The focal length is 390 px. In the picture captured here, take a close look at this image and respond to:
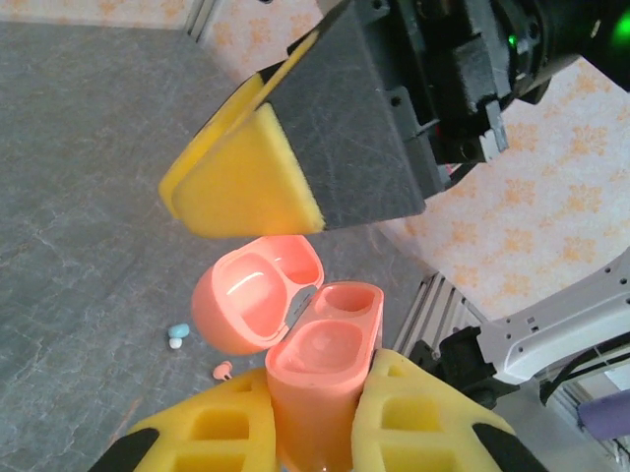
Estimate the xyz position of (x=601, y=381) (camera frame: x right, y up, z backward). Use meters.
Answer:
(0.595, -0.294, -0.783)

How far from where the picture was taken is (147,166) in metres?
0.52

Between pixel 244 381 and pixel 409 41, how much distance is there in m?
0.10

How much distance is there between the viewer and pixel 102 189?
45.5 centimetres

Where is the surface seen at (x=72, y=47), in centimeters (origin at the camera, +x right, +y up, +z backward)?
(-35.5, 28.3, -57.2)

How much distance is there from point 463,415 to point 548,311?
1.325ft

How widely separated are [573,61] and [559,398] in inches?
32.11

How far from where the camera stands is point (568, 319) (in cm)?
37.8

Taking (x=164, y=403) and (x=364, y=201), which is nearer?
(x=364, y=201)

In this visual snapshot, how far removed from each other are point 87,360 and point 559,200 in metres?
0.71

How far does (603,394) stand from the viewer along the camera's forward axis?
0.79 metres

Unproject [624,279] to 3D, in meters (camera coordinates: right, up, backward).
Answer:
(0.290, -0.040, -0.354)

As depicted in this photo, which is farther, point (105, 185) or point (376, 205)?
point (105, 185)

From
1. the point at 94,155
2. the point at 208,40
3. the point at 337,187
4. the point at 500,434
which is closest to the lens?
the point at 500,434

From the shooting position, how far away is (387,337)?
590 millimetres

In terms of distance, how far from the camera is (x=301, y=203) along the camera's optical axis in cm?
9.6

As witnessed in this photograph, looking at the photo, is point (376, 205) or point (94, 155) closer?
point (376, 205)

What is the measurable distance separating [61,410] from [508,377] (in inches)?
16.96

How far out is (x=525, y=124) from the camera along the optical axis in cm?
62.7

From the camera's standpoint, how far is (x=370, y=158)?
3.97 inches

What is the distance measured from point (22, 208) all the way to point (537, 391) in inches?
34.52

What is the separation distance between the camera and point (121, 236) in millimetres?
434

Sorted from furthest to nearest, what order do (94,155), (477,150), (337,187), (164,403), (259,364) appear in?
1. (94,155)
2. (259,364)
3. (164,403)
4. (477,150)
5. (337,187)
